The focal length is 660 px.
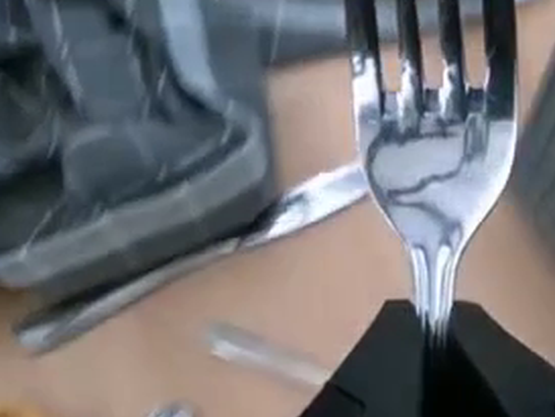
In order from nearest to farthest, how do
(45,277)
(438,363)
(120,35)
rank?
(438,363), (45,277), (120,35)

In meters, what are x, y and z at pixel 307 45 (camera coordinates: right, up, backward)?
(0.018, 0.089, -0.365)

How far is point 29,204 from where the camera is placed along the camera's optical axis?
0.339 m

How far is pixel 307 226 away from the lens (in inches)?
12.94

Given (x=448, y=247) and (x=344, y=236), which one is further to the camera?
(x=344, y=236)

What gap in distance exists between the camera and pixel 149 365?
0.311 meters

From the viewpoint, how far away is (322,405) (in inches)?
2.75

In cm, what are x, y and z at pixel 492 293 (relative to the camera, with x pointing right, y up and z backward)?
(10.3, -4.1, -30.4)

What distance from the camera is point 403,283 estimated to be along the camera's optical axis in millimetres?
313

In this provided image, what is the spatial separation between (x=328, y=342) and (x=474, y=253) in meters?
0.083

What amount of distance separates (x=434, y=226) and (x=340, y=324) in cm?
21.2

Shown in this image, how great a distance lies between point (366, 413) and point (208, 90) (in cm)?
28.0

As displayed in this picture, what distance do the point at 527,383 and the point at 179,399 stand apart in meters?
0.251

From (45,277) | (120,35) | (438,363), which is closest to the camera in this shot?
(438,363)

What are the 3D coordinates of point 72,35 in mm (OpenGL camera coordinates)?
(-97, 83, -335)

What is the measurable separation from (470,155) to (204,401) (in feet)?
0.752

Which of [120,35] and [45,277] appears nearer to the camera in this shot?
[45,277]

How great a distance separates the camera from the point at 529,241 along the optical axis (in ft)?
1.025

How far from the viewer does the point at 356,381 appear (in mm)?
75

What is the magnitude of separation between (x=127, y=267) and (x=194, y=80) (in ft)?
0.315

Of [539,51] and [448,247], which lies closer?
[448,247]

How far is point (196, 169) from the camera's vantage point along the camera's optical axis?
11.74 inches

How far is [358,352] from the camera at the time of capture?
8.3 centimetres
